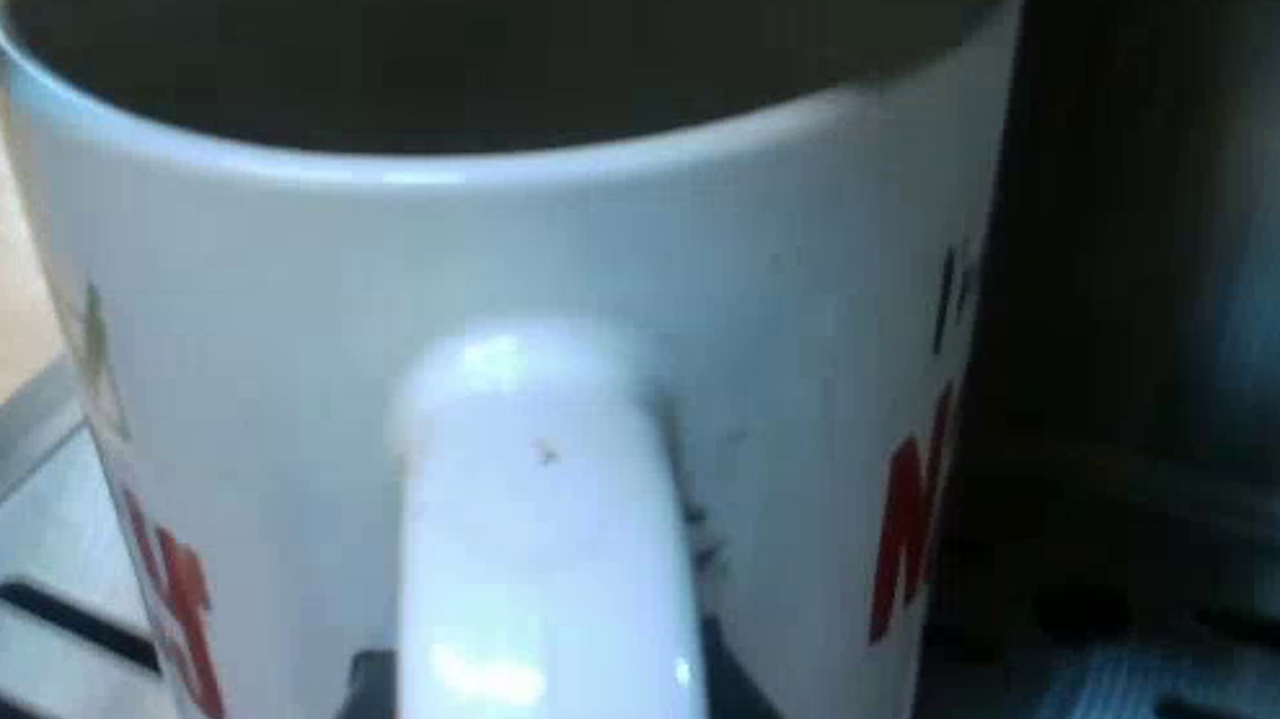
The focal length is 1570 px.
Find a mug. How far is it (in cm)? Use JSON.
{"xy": [502, 184], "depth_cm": 10.3}
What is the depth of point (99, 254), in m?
0.115
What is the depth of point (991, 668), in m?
0.187
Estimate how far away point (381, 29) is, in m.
0.123
